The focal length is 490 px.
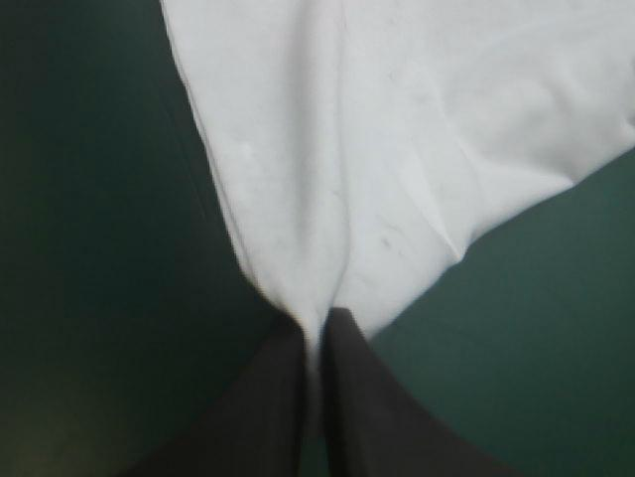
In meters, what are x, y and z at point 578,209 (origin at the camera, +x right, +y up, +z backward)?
(0.131, 0.002, -0.244)

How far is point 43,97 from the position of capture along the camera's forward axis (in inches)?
9.45

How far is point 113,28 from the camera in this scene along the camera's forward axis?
0.820 feet

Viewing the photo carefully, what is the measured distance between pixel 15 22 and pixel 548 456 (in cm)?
32.4

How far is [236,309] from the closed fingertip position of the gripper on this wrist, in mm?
109

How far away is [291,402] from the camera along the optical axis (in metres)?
0.077

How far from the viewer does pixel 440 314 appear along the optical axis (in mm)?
227

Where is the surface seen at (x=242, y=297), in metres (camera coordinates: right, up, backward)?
(-0.032, -0.038, -0.223)

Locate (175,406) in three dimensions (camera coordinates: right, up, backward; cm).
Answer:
(-5.9, -8.2, -21.1)

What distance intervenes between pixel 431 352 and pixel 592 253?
0.310 ft

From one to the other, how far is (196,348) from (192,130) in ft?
0.338

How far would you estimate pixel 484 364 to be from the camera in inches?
8.83

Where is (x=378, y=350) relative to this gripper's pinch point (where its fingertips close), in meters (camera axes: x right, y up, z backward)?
(0.028, -0.030, -0.101)

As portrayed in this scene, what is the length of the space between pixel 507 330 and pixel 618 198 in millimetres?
90

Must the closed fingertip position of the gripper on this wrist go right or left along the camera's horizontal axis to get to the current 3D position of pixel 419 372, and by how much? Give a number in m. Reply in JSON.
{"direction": "right", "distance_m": 0.046}

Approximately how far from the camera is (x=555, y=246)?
0.239 meters

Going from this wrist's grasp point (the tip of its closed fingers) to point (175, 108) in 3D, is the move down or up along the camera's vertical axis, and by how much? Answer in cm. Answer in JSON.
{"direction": "up", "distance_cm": 8.3}

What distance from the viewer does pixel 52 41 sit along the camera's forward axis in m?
0.246

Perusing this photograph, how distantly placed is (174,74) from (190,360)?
0.454 ft

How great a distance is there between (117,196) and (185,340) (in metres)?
0.074

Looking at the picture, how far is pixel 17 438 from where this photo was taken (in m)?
0.204

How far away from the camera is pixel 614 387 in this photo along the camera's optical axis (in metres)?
0.226
